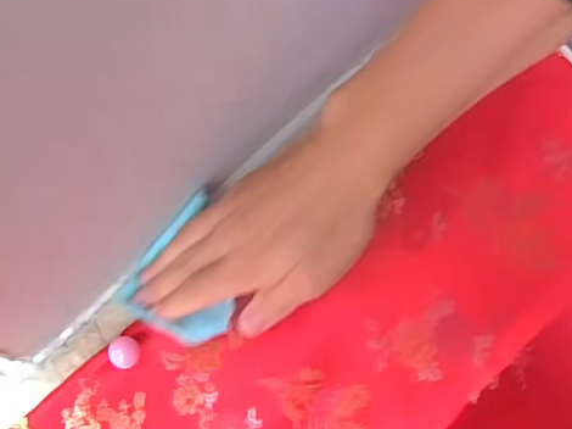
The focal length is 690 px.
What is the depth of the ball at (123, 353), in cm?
44.9
